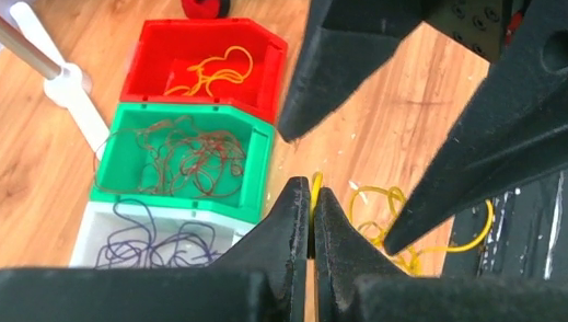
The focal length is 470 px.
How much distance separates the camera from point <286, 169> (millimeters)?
578 mm

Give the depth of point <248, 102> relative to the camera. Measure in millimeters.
616 mm

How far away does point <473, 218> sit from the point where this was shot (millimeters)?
518 mm

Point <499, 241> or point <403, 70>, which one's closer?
point <499, 241>

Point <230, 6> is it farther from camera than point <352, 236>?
yes

